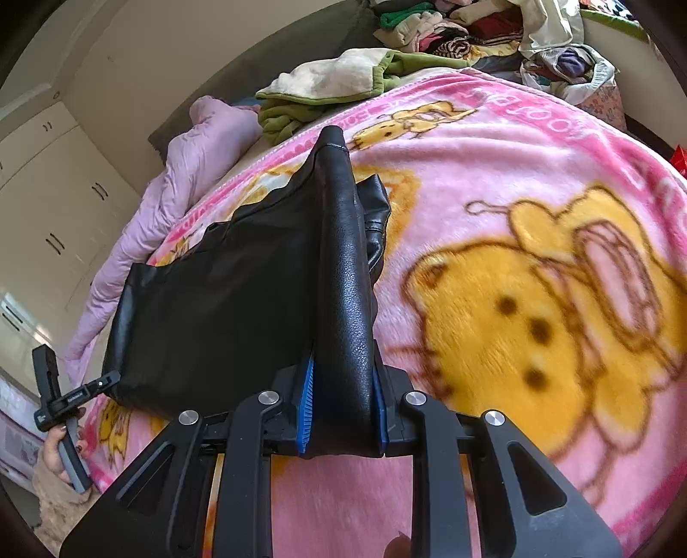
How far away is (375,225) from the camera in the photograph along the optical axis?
16.8 cm

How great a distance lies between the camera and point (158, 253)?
620mm

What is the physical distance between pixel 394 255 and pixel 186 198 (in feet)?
3.18

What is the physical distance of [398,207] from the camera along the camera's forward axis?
0.771 feet

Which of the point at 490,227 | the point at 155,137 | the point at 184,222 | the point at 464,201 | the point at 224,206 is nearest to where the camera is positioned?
the point at 490,227

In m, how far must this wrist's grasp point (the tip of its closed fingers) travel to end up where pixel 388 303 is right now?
0.06

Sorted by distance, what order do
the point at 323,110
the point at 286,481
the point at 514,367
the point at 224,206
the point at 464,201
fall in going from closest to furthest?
the point at 514,367 → the point at 286,481 → the point at 464,201 → the point at 224,206 → the point at 323,110

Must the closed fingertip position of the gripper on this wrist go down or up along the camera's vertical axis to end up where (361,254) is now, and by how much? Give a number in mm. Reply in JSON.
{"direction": "up", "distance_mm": 50}

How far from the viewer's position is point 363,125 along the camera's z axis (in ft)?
1.50

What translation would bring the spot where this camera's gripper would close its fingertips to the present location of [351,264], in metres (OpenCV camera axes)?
(0.003, -0.045, -0.011)

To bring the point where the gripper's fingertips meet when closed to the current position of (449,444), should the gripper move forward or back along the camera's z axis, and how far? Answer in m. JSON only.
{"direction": "back", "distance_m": 0.075}

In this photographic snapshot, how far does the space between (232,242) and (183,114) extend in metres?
2.23

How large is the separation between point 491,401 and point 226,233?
0.28 metres

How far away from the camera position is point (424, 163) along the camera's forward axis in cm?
25.7

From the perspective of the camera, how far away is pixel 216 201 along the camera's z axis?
0.62 meters

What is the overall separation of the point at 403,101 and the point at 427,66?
435 mm

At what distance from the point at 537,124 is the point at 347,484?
384 mm

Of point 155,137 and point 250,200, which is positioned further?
point 155,137

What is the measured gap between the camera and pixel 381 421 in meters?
0.07

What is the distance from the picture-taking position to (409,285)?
0.17 meters

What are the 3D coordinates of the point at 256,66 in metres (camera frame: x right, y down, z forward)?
(-0.613, -1.562, 1.357)

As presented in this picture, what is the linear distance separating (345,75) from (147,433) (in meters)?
0.95

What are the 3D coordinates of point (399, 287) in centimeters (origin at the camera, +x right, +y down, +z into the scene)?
(3.9, 0.3, 17.6)

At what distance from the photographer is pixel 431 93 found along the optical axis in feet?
1.40

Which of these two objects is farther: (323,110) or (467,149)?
(323,110)

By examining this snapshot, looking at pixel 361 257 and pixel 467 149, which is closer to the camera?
pixel 361 257

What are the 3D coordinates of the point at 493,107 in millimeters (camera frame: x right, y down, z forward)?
(222, -256, 275)
